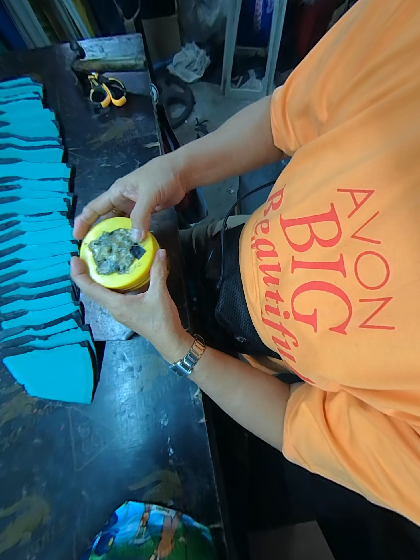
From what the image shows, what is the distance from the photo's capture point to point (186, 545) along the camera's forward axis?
0.243m

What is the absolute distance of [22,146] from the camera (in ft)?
1.286

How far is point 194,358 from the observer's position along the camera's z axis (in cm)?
24.0

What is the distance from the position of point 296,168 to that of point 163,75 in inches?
65.75

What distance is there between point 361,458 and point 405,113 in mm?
267

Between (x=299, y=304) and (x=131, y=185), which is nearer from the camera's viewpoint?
(x=299, y=304)

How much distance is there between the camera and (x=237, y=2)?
2.915ft

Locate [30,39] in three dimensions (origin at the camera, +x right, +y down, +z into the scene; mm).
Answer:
(-1179, -1585, 1261)

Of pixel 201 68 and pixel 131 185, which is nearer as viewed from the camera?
pixel 131 185

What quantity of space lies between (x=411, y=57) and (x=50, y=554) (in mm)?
652

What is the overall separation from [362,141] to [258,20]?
174.5cm

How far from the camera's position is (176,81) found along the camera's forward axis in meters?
1.288

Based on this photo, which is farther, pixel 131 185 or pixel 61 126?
pixel 61 126

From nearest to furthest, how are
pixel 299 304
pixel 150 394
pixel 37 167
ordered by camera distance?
pixel 299 304 → pixel 150 394 → pixel 37 167

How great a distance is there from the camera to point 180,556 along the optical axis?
23.4 centimetres

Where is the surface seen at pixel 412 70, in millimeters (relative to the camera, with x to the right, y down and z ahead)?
(137, -142, 129)

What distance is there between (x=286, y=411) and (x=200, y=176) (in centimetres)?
33.4

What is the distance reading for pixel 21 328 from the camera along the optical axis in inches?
12.56

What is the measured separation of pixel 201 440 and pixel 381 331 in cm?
28.8

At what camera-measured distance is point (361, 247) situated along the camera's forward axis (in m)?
0.157

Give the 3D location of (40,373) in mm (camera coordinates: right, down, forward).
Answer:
(-270, 149, 305)

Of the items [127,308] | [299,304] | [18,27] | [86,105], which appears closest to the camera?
[299,304]

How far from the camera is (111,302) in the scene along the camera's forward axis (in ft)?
0.737
